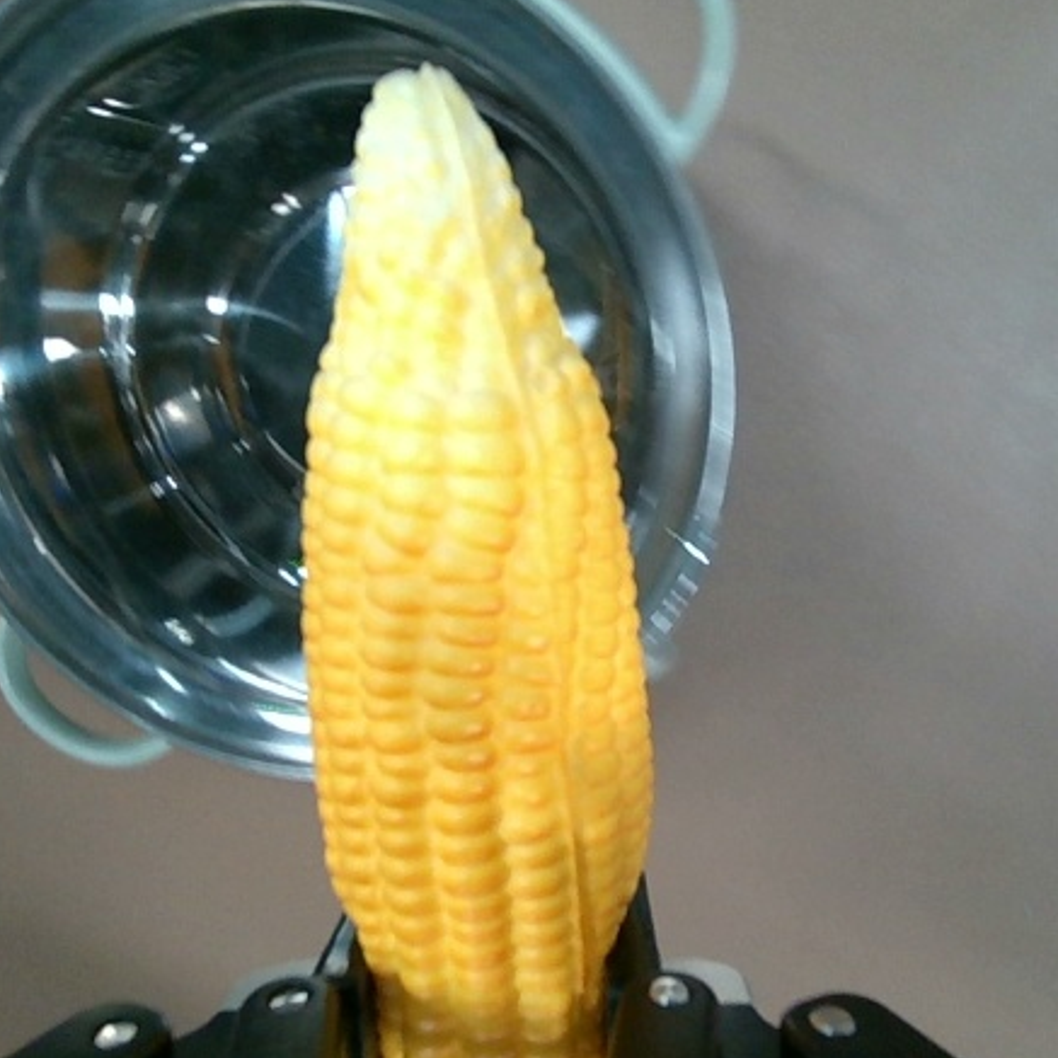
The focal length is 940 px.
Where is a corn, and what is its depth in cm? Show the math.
Pixel: (475, 669)
Edge pixels: (303, 623), (633, 595)
Apparent span = sqrt((633 - 303)**2 + (623 - 595)**2) = 331 px
Real span ~ 4.1 cm
Distance = focal length * real span / apparent span = 940 * 4.1 / 331 = 11.6 cm
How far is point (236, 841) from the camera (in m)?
0.471
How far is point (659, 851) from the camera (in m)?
0.449
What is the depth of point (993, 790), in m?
0.423
